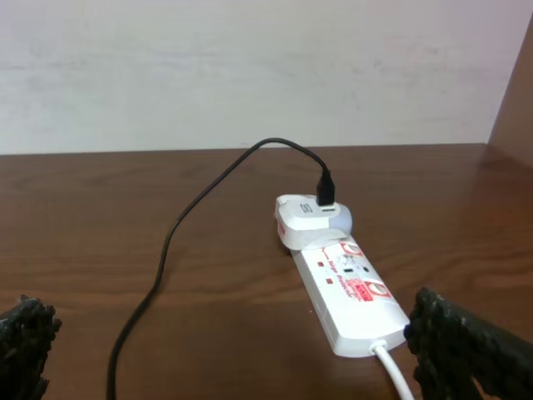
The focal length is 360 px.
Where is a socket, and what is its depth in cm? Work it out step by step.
Position in the image: (347, 282)
Edges: (316, 311), (382, 282)
Size in pixels = √((382 - 316)² + (311 - 282)²) = 72 px
Physical size ≈ 6.2 cm
Distance = focal length × physical size / size in pixels = 360 × 6.2 / 72 = 31.0 cm
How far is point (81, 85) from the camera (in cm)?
55.6
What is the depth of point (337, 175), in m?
0.540
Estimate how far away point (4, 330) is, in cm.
7.9
